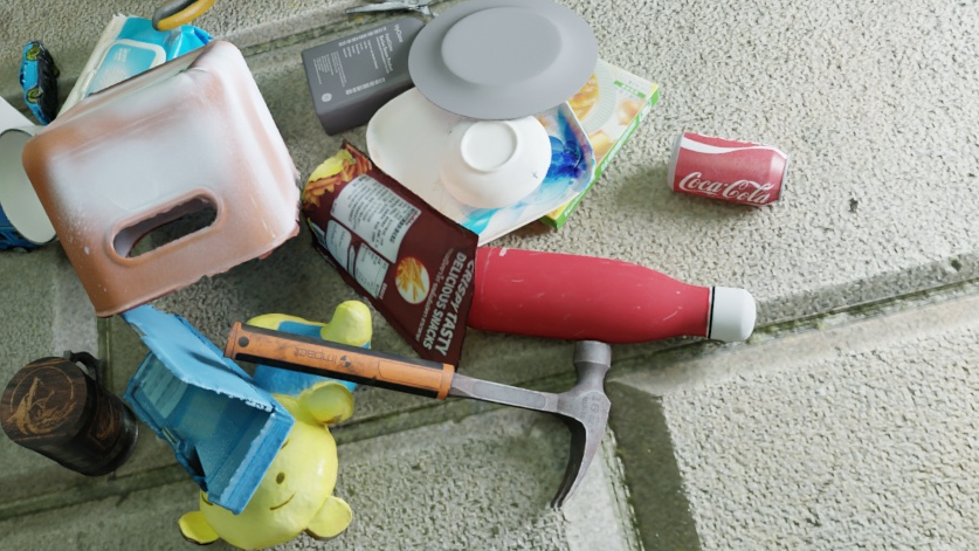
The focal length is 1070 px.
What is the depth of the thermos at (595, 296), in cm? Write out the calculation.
Opposite edges: (473, 286), (756, 316)
True size across the view ≈ 24.0 cm
Size in pixels = √((756 - 473)² + (316 - 286)²) = 285 px
Depth = focal length × true size / size in pixels = 1070 × 24.0 / 285 = 90.1 cm
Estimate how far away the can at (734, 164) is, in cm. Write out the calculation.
Opposite edges: (670, 159), (783, 180)
True size across the view ≈ 10.1 cm
Size in pixels = √((783 - 670)² + (180 - 159)²) = 115 px
Depth = focal length × true size / size in pixels = 1070 × 10.1 / 115 = 94.0 cm
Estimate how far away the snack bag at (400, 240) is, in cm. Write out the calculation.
Opposite edges: (309, 175), (465, 334)
True size across the view ≈ 19.6 cm
Size in pixels = √((465 - 309)² + (334 - 175)²) = 223 px
Depth = focal length × true size / size in pixels = 1070 × 19.6 / 223 = 94.0 cm
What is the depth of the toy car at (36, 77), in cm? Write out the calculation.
Opposite edges: (39, 41), (38, 122)
True size across the view ≈ 8.9 cm
Size in pixels = √((39 - 38)² + (122 - 41)²) = 81 px
Depth = focal length × true size / size in pixels = 1070 × 8.9 / 81 = 117.6 cm
